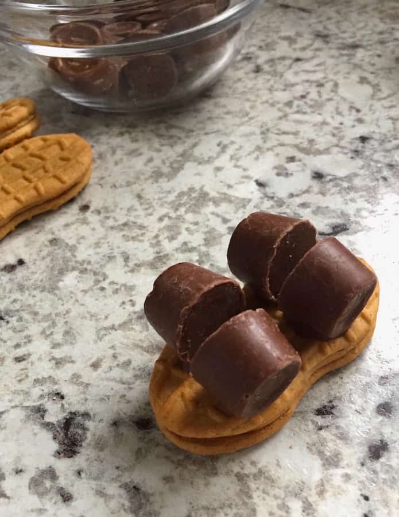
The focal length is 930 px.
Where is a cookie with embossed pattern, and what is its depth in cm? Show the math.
Position in the image: (242, 433)
Edge pixels: (159, 428), (373, 331)
Size in the image = √((373 − 159)² + (428 − 331)²) = 235 px
Physical size ≈ 5.1 cm
Depth = focal length × physical size ÷ size in the image = 930 × 5.1 ÷ 235 = 20.2 cm
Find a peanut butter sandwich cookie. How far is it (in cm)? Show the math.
Position in the image: (255, 335)
Edge pixels: (161, 429), (343, 247)
Size in the image = √((343 − 161)² + (429 − 247)²) = 257 px
Physical size ≈ 5.6 cm
Depth = focal length × physical size ÷ size in the image = 930 × 5.6 ÷ 257 = 20.3 cm
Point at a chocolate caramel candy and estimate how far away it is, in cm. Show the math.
Position in the image: (246, 364)
Edge pixels: (213, 400), (278, 327)
Size in the image = √((278 − 213)² + (400 − 327)²) = 98 px
Physical size ≈ 2.0 cm
Depth = focal length × physical size ÷ size in the image = 930 × 2.0 ÷ 98 = 19.0 cm
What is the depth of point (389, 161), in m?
0.277
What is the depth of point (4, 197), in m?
0.265
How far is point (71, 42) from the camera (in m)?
0.284
